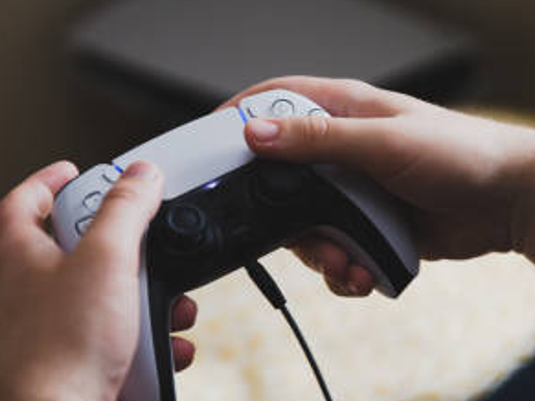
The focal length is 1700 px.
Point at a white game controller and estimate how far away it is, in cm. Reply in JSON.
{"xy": [232, 223], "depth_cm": 79.3}
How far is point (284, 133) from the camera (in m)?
0.798
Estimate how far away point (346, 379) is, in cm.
96.7
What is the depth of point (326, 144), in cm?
79.9
